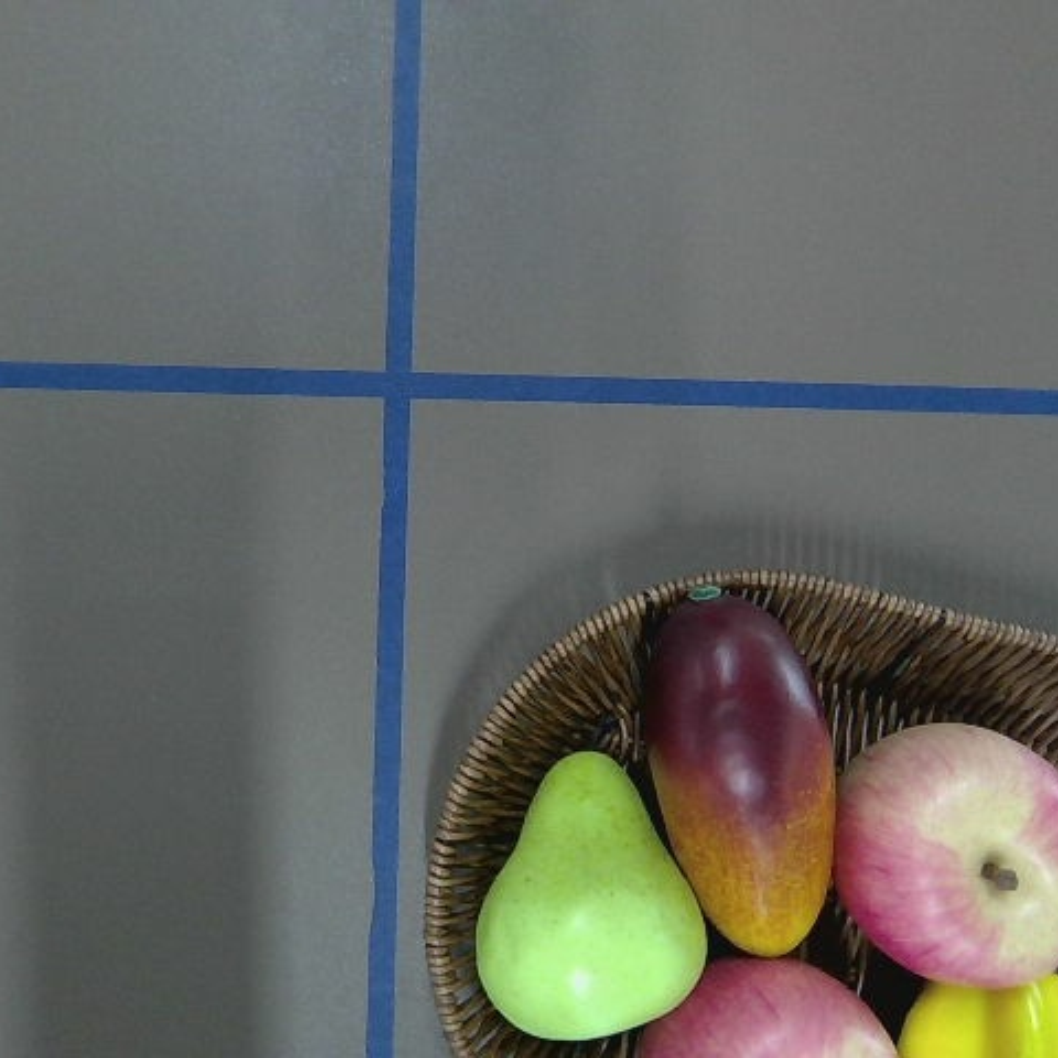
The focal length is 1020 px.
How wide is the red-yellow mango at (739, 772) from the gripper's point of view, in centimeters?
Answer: Close to 5.7 centimeters.
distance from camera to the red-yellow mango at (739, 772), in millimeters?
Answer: 316 millimeters.
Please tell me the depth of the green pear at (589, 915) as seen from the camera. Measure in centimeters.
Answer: 31.9 centimeters.
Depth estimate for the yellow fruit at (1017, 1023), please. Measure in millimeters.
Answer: Somewhere near 316 millimeters.
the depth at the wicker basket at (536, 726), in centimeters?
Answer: Around 36.4 centimeters.
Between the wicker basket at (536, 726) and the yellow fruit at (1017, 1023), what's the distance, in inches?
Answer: ~6.9 inches
